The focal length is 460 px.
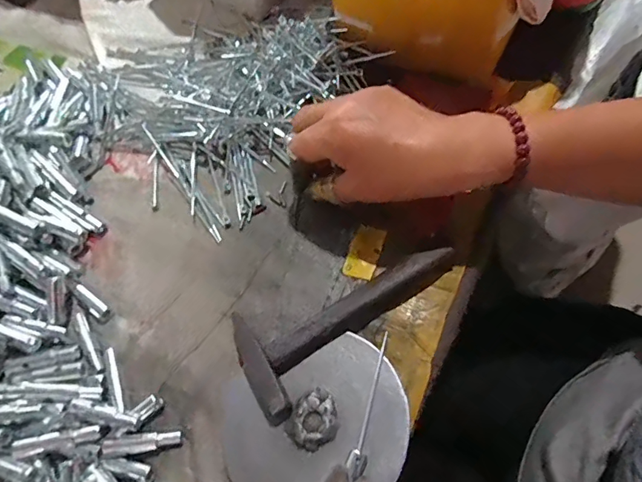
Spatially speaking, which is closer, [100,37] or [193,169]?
[193,169]

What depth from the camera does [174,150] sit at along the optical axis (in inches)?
17.25

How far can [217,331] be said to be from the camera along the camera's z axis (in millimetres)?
359

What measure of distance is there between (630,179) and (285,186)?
0.27 metres

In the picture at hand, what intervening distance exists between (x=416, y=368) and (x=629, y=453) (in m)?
0.15

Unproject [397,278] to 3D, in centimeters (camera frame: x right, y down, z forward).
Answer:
(5.9, 2.8, 34.2)

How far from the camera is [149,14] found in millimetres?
517

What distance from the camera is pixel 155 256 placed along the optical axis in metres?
0.40

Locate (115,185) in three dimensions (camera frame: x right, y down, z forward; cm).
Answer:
(-18.7, -5.1, 43.7)

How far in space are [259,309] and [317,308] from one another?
0.05 metres

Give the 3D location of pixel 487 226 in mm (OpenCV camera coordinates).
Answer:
(133, -11, 353)

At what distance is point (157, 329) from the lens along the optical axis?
366 mm

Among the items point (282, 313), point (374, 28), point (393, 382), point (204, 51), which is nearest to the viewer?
point (393, 382)

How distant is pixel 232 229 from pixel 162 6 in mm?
294

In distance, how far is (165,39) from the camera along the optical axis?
497mm

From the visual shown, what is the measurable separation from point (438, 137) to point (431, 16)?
125mm

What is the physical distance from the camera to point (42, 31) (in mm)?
527

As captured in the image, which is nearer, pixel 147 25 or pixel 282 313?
pixel 282 313

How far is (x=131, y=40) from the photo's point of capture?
504 mm

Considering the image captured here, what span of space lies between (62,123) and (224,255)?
0.21 m

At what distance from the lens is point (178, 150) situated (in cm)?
43.8

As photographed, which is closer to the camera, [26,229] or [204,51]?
[26,229]

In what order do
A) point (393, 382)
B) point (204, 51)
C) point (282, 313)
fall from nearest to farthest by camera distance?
point (393, 382) → point (282, 313) → point (204, 51)
